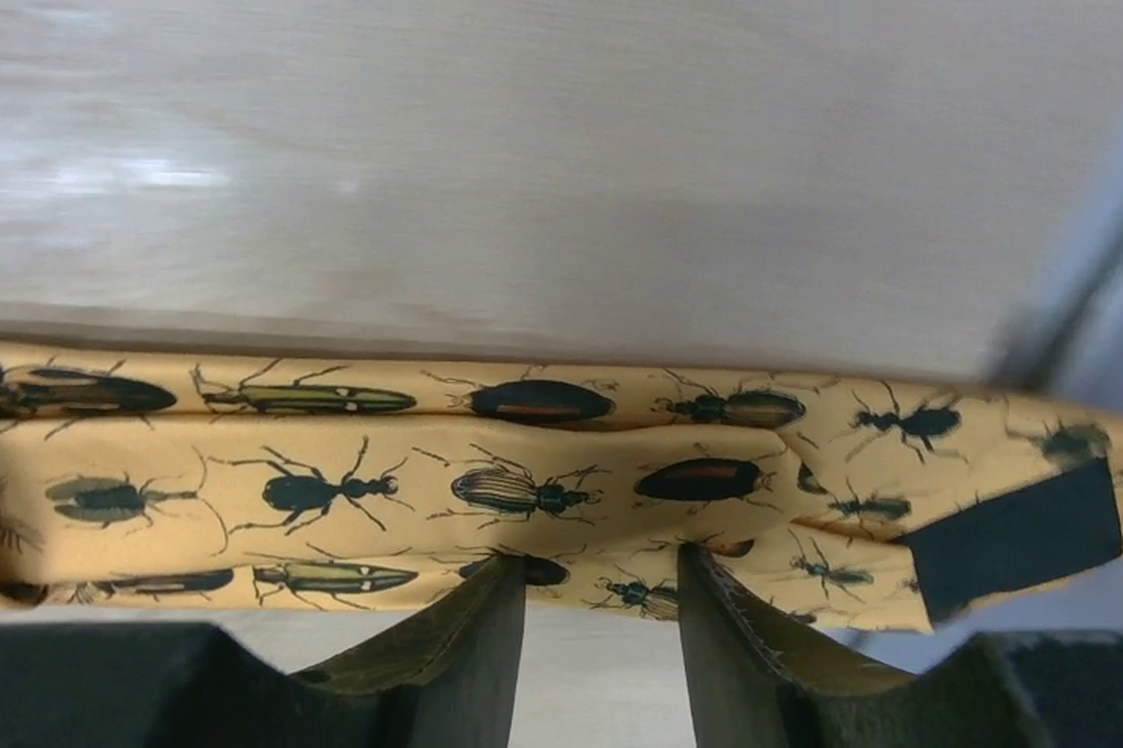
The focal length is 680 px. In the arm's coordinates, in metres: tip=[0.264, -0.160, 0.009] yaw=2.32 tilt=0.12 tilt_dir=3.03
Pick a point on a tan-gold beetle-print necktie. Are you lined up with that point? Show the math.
Tan-gold beetle-print necktie: at (162, 479)
Spot straight below the gripper: (598, 549)
Error right in the image ≈ -0.076 m
Error up in the image ≈ 0.035 m
Image right, in the arm's axes = (cos(yaw), sin(yaw)) = (cos(2.32), sin(2.32)) = (-0.681, 0.732)
Image up, in the arm's axes = (-sin(yaw), cos(yaw)) = (-0.732, -0.681)
Move = error right * image right + error up * image up = -0.076 * (-0.681, 0.732) + 0.035 * (-0.732, -0.681) = (0.026, -0.079) m
Target = tip + move = (0.264, -0.160) + (0.026, -0.079) = (0.290, -0.239) m
Distance to move = sqrt(0.026^2 + (-0.079)^2) = 0.083 m
Lined up (within 0.02 m)? 0.083 >= 0.02, so no
